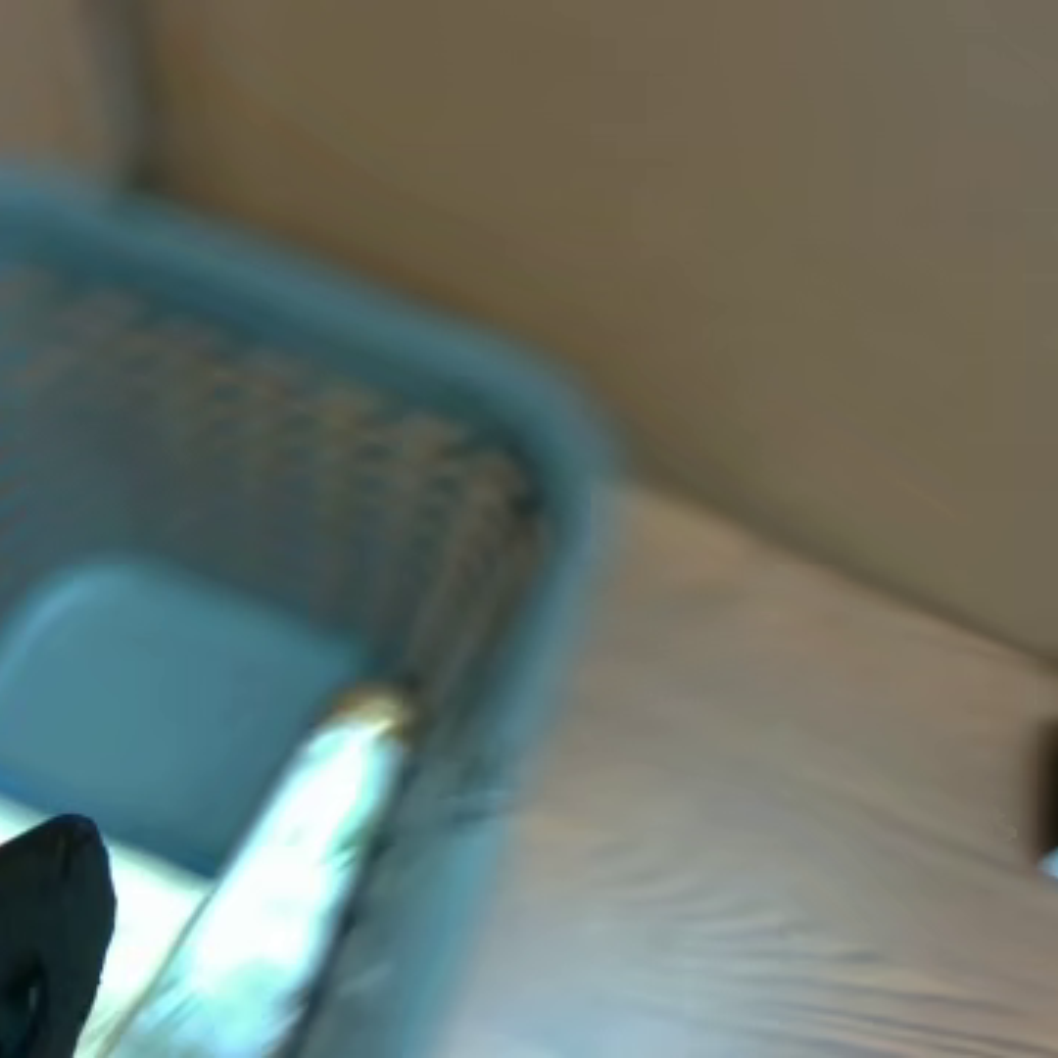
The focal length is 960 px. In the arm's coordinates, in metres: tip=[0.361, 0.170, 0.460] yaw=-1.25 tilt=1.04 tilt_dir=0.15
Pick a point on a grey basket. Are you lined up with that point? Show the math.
Grey basket: pixel (95, 383)
Spot straight below the gripper: (381, 1024)
Gap right in the image ≈ -0.150 m
Gap up in the image ≈ 0.255 m
Image right, in the arm's axes = (cos(yaw), sin(yaw)) = (cos(-1.25), sin(-1.25)) = (0.315, -0.949)
Image up, in the arm's axes = (-sin(yaw), cos(yaw)) = (0.949, 0.315)
Move = gap right × image right + gap up × image up = -0.150 × (0.315, -0.949) + 0.255 × (0.949, 0.315) = (0.195, 0.223) m
Target = tip + move = (0.361, 0.170) + (0.195, 0.223) = (0.556, 0.393) m
Length of the move = √(0.195² + 0.223²) = 0.296 m
Lined up (within 0.02 m)? 0.296 ≥ 0.02, so no
